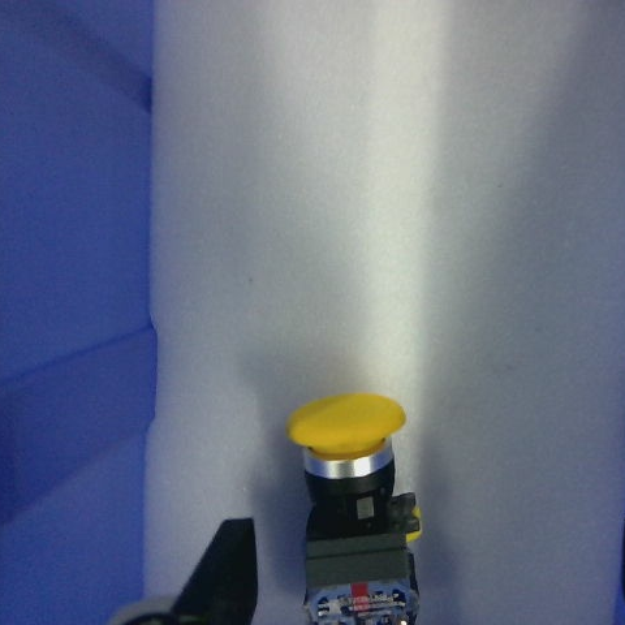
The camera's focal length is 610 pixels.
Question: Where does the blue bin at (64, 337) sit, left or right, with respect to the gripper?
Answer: left

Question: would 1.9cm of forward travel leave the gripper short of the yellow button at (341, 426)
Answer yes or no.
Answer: yes

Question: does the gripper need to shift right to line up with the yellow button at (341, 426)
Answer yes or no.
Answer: no

